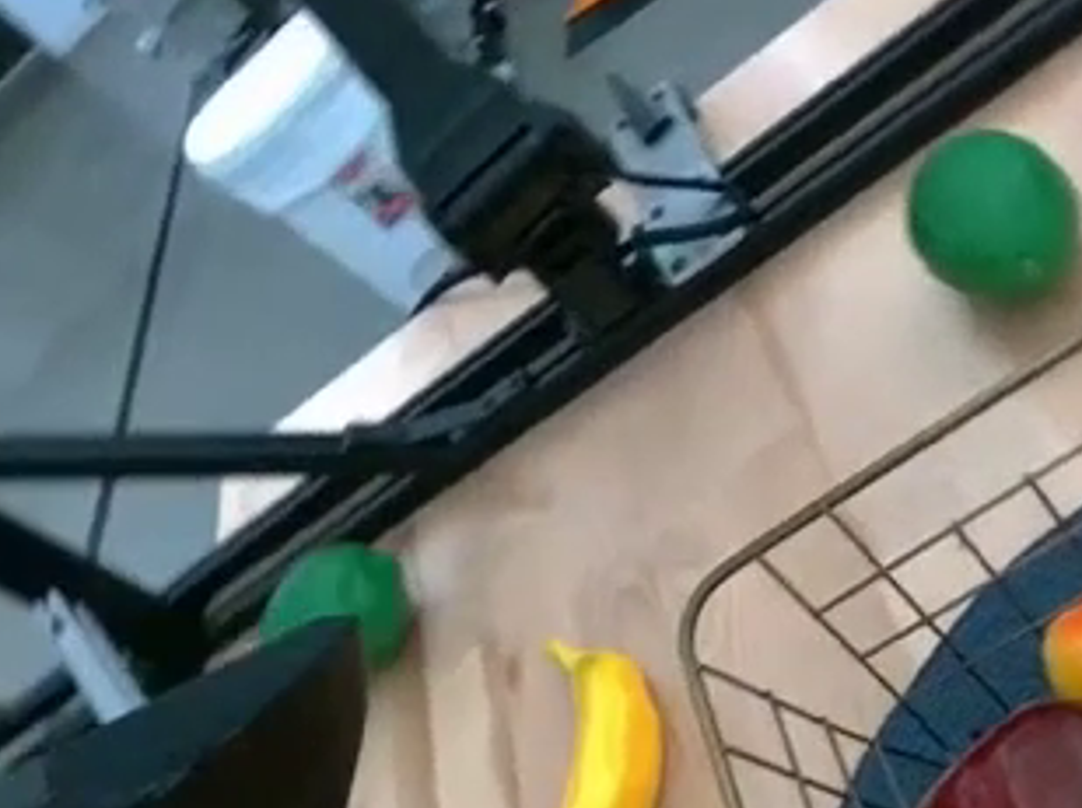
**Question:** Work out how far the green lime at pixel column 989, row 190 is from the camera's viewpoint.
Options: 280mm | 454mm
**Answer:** 454mm

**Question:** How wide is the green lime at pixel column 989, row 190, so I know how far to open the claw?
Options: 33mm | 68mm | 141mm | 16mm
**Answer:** 68mm

